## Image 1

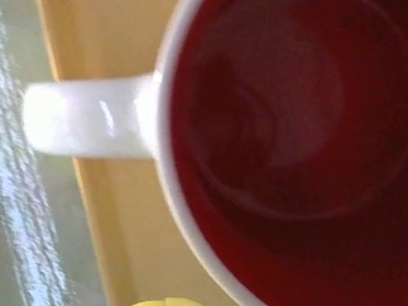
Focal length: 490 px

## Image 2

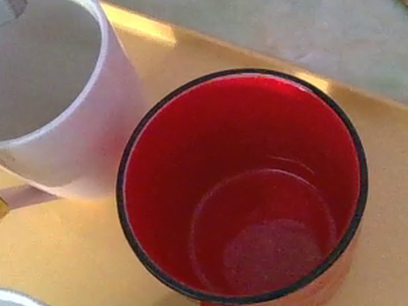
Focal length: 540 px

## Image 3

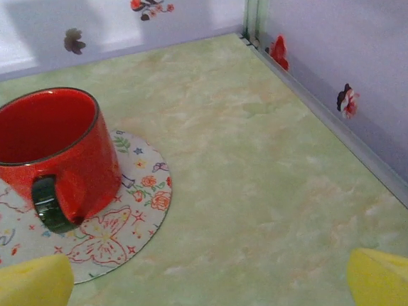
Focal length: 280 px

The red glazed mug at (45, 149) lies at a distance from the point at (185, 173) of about 0.133 metres.
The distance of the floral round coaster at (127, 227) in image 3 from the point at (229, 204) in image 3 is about 0.092 metres.
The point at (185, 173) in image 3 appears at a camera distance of 0.279 metres.
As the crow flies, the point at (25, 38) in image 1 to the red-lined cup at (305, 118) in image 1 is 0.092 metres.
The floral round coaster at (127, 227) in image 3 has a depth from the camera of 0.239 metres.
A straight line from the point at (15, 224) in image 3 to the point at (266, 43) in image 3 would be 0.478 metres long.
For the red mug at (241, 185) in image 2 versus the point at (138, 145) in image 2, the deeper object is the red mug at (241, 185) in image 2.
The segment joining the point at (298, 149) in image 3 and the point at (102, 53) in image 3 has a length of 0.368 metres.
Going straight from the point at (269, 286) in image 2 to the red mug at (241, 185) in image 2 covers 0.051 metres.
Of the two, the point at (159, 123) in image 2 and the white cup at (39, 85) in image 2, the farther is the white cup at (39, 85) in image 2.
